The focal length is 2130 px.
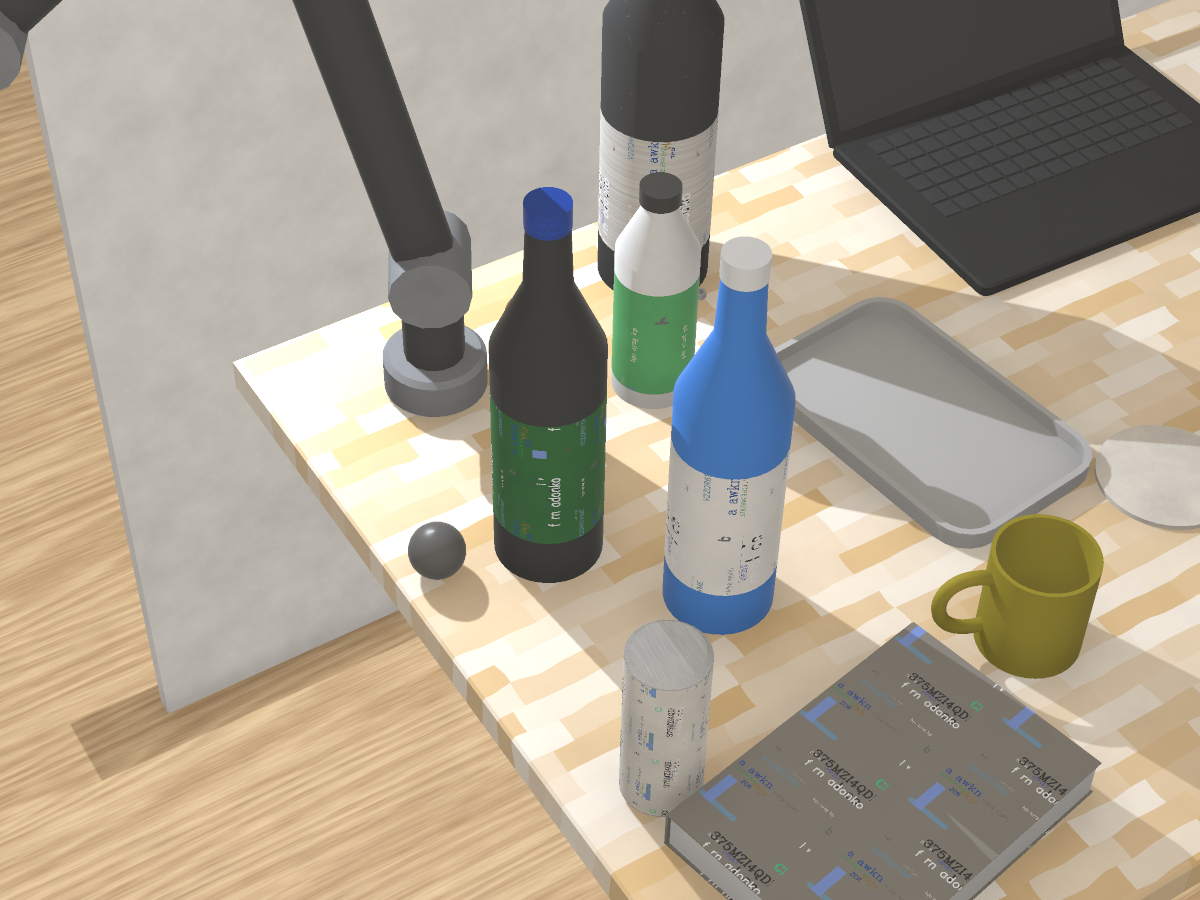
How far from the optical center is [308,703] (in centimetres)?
239.6

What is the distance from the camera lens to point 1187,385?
5.267ft

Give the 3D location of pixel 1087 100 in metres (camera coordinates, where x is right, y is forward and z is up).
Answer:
(0.422, 1.838, 0.302)

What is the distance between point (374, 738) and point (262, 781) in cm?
13.2

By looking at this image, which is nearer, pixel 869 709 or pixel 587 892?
pixel 869 709

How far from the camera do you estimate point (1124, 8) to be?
99.84 inches

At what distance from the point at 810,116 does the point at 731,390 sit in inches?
44.23

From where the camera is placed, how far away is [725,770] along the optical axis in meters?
1.309

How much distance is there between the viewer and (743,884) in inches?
49.56

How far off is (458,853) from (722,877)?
3.356ft

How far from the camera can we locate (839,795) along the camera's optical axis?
4.256 feet

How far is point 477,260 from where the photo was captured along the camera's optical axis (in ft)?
7.213

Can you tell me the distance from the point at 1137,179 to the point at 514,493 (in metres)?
0.668

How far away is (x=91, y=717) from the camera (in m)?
2.377

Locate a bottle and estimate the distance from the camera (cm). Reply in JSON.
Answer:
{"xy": [548, 408], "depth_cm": 133.7}

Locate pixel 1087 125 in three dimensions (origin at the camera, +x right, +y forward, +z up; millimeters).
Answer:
(416, 1812, 277)

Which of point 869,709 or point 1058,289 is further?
point 1058,289

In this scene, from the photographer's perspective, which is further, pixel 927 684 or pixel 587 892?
pixel 587 892
